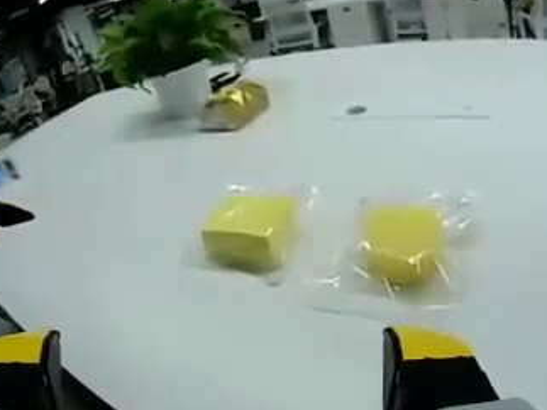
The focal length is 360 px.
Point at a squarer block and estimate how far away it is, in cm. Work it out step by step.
Location: (249, 229)
Edges: (204, 228), (293, 235)
Size in the image = √((293 − 204)² + (235 − 228)²) = 89 px
Actual size ≈ 9.4 cm
Depth = focal length × actual size / size in the image = 360 × 9.4 / 89 = 38.0 cm
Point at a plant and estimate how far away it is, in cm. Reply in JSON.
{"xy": [168, 48], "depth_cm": 75.4}
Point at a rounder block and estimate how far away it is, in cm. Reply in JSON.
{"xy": [403, 243], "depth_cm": 26.9}
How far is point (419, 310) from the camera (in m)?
0.245
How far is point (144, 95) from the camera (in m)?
1.423
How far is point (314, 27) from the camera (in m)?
3.153
